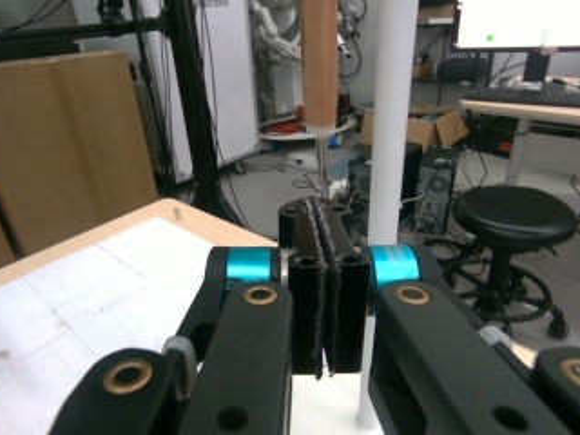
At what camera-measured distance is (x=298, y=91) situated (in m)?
3.148

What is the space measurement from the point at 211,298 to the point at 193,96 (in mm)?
1548

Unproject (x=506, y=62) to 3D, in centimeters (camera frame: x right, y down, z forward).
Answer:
(143.6, -103.1, 267.1)

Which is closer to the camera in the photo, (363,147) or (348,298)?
(348,298)

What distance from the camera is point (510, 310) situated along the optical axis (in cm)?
139.6

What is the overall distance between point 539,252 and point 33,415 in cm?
188.3

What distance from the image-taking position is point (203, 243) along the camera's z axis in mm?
693

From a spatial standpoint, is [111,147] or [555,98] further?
[111,147]

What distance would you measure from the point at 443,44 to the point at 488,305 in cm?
238.9

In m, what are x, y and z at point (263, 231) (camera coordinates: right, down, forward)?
(-0.138, 0.070, 2.026)

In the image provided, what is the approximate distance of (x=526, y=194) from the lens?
4.019ft

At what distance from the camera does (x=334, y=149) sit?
10.065 feet

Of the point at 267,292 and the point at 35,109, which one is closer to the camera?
the point at 267,292

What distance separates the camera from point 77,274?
0.627 metres

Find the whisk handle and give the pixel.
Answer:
[319, 62]

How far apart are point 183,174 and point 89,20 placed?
3.373 ft

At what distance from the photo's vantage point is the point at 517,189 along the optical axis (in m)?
1.258

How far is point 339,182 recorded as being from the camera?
95.48 inches
